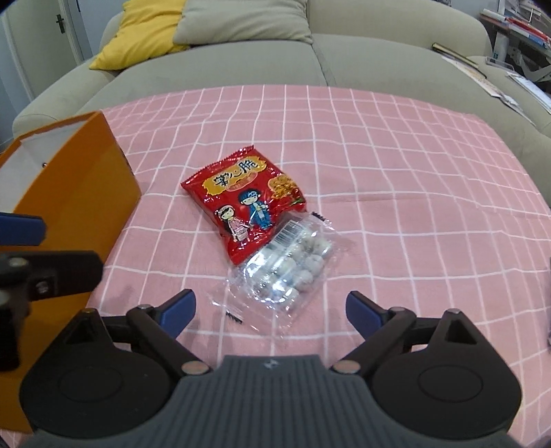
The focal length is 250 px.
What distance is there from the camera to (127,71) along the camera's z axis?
63.5 cm

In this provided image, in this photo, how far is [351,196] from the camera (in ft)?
0.797

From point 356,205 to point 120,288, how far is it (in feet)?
0.752

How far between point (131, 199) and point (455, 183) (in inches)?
14.50

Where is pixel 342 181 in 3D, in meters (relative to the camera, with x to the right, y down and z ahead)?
(0.073, -0.052, 0.255)

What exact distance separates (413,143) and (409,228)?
0.152 metres

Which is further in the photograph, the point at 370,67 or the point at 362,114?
the point at 370,67

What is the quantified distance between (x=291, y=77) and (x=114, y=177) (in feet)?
1.338

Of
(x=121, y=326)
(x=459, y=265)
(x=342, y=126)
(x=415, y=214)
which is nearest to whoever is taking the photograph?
(x=121, y=326)

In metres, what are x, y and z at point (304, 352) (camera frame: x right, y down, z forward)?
(0.023, 0.082, 0.163)

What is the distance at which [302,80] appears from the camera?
1.475ft

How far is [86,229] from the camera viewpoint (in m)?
0.185

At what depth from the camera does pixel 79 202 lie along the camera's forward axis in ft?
0.567

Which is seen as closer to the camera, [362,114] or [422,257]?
[422,257]

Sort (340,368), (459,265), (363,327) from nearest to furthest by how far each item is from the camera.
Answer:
(340,368), (363,327), (459,265)

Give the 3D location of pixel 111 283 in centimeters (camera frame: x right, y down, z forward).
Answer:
(-14.5, 4.6, 19.8)

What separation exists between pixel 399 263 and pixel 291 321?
102 millimetres

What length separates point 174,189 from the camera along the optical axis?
26.5 cm

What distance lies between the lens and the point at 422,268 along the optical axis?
0.630 feet

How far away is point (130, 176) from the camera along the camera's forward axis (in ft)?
0.779

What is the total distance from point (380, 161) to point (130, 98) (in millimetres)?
540

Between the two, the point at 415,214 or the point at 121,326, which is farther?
the point at 415,214

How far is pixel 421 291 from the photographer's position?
0.180 meters
